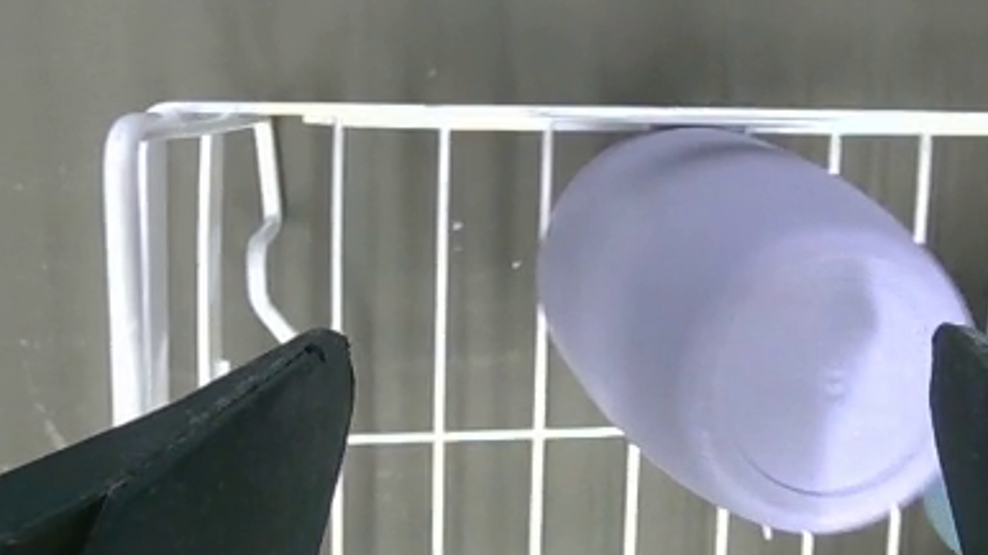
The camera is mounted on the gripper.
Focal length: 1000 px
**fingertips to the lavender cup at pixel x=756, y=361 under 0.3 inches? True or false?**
False

